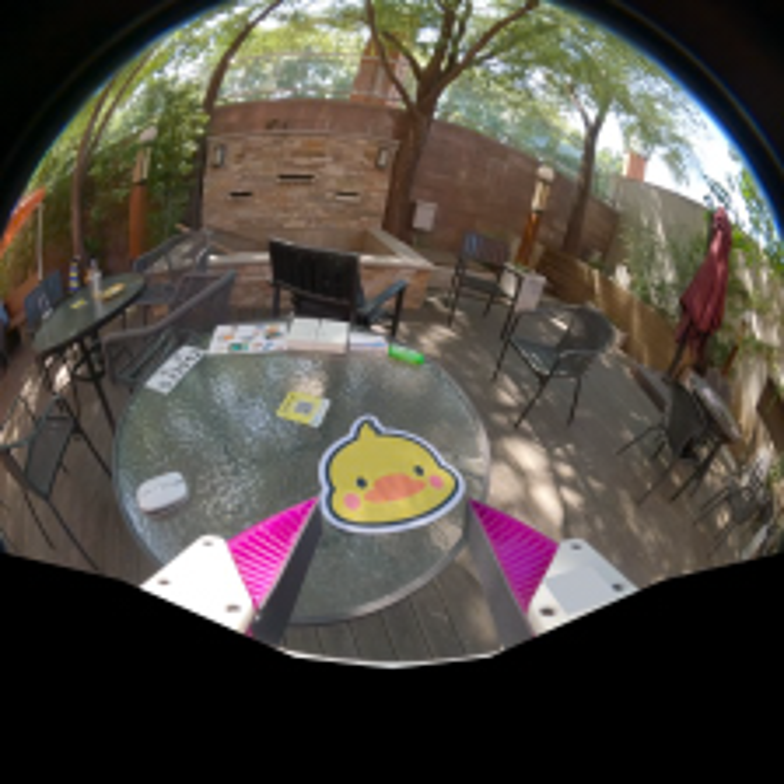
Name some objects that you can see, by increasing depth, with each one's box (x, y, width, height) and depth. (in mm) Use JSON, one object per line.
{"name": "round patio table", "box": [112, 350, 378, 273], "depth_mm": 507}
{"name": "white paper card", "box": [147, 346, 56, 50], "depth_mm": 624}
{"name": "open book", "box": [287, 318, 63, 36], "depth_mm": 761}
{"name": "green marker", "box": [388, 343, 36, 21], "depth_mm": 792}
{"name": "black metal chair", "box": [270, 238, 136, 98], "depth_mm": 1221}
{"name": "black metal chair", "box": [490, 304, 126, 123], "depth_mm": 1672}
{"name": "black metal chair", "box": [133, 231, 77, 95], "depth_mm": 2029}
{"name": "black metal chair", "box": [448, 231, 63, 95], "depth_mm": 2722}

